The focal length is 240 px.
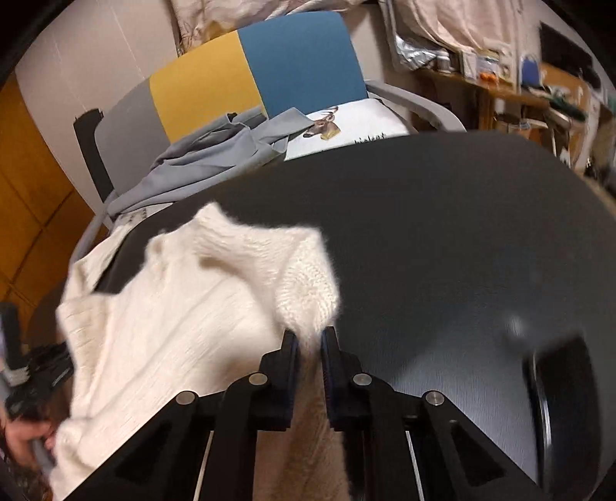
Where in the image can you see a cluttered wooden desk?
(539,93)

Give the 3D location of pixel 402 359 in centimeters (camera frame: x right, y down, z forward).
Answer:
(6.6, 6.2, 14.6)

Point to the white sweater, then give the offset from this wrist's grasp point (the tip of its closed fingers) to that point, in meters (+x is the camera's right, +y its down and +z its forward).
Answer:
(173,308), offset (-0.124, 0.000, 0.061)

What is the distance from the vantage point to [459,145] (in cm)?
28.3

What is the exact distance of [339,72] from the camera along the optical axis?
2.034 ft

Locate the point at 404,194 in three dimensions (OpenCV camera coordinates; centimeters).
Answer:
(11.0, -8.4, 24.2)

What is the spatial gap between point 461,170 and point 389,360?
0.852 ft

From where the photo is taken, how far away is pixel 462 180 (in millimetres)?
232

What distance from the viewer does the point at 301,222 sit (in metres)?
0.254

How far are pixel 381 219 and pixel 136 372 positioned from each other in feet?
0.915

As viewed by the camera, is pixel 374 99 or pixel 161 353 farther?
pixel 374 99

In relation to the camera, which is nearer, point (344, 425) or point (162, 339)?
point (344, 425)

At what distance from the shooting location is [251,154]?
0.563m

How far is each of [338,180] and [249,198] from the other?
0.125 m

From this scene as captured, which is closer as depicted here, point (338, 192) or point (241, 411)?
point (241, 411)

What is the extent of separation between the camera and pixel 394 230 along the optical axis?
21.5 cm

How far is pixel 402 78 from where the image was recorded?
812 millimetres

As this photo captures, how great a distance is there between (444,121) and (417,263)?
433 millimetres

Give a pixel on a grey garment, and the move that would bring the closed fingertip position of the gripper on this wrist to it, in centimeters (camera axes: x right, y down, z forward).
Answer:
(216, 162), offset (-25.9, -33.8, 45.5)

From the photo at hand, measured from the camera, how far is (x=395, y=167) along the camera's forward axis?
27.8 cm

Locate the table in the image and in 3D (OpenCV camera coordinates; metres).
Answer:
(443,231), at (0.131, -0.036, 0.198)
